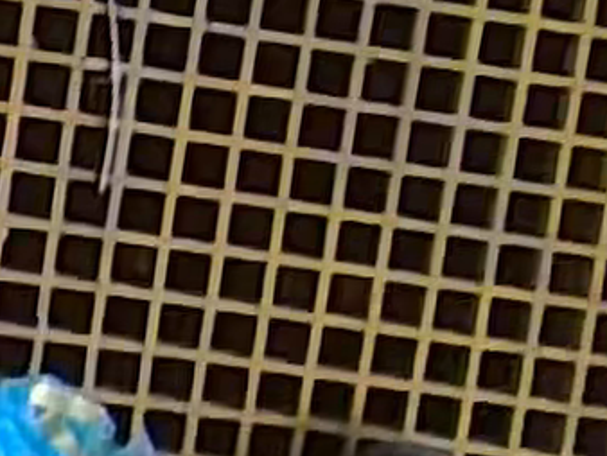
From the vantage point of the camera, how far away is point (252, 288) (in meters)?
0.927

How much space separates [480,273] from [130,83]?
26.8cm

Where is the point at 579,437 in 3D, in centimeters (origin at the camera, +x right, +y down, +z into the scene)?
(19.0, 14.4, 95.5)

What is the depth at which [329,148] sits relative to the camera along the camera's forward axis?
2.999 feet

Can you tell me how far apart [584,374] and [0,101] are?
1.425 feet

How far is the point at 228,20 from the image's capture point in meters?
0.898

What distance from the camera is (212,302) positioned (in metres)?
0.924

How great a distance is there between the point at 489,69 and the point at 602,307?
0.183m

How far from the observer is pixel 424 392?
0.940m

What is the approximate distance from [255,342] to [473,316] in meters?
0.149

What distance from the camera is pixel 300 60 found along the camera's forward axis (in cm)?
90.5

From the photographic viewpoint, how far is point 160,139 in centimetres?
90.6

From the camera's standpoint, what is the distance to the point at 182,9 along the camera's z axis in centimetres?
89.2

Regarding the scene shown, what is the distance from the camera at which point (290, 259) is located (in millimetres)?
925

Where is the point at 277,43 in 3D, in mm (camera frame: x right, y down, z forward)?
(-17, -122, 903)

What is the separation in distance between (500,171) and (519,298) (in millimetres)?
88

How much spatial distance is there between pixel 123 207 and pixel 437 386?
0.246 m

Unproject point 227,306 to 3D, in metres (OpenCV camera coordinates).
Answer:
(-0.052, 0.053, 0.926)
